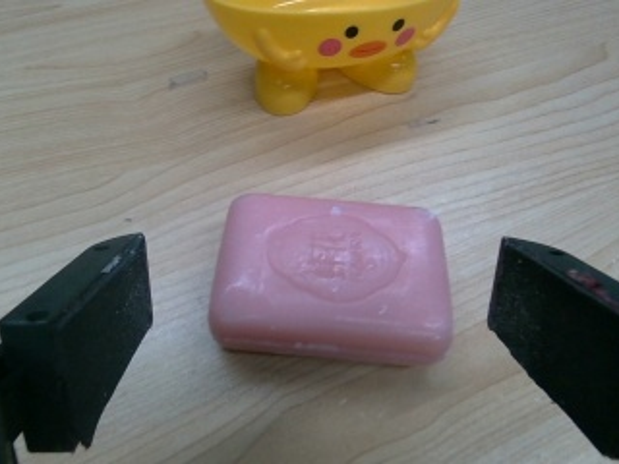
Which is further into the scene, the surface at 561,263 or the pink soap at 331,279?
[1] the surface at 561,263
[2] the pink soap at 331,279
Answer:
2
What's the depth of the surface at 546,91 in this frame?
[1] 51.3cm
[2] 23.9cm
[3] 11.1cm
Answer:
2
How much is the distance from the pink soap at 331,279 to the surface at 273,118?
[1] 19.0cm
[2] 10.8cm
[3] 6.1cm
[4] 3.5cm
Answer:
2
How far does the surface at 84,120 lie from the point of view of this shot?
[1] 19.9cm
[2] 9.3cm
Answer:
1
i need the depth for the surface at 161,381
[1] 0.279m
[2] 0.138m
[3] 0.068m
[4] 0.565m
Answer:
2
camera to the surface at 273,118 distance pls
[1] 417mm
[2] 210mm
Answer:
2
